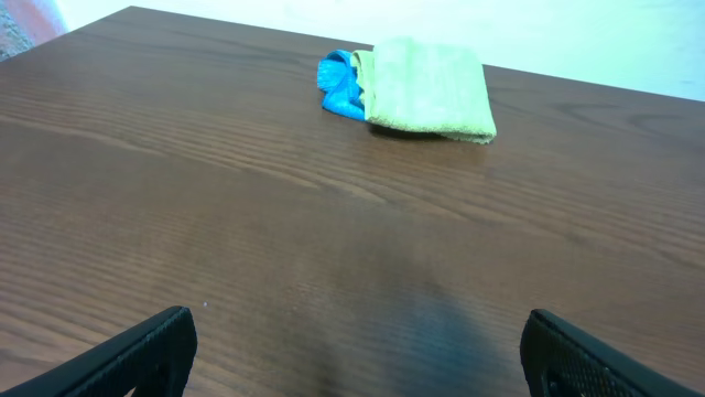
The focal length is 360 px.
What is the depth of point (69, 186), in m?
0.32
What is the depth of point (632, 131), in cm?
45.1
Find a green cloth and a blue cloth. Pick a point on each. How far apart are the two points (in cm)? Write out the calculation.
Green cloth: pixel (420, 78), depth ≈ 38.9 cm
Blue cloth: pixel (338, 86), depth ≈ 42.6 cm
Offset across the image ≈ 9.0 cm
Depth offset = 42.6 - 38.9 = 3.7 cm
Straight-line distance = √(offset across the image² + depth offset²) = √(9.0² + 3.7²) = 9.7 cm
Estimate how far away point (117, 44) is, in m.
0.53
